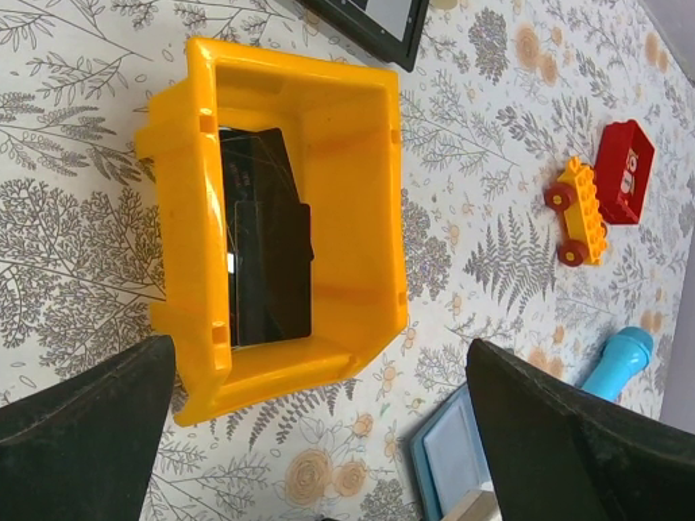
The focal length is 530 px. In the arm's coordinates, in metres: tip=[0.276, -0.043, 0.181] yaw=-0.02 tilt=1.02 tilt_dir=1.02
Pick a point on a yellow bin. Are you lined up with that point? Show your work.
Yellow bin: pixel (334, 111)
Where the gripper would land, going straight down: (120, 306)
Error right in the image ≈ 0.111 m
Error up in the image ≈ 0.112 m
Image right, in the arm's axes = (cos(yaw), sin(yaw)) = (cos(-0.02), sin(-0.02)) = (1.000, -0.020)
Image up, in the arm's axes = (-sin(yaw), cos(yaw)) = (0.020, 1.000)
Move = error right × image right + error up × image up = 0.111 × (1.000, -0.020) + 0.112 × (0.020, 1.000) = (0.113, 0.110) m
New position = tip + move = (0.276, -0.043) + (0.113, 0.110) = (0.389, 0.067) m
Length of the move = √(0.113² + 0.110²) = 0.158 m
Lined up (within 0.02 m)? 0.158 ≥ 0.02, so no
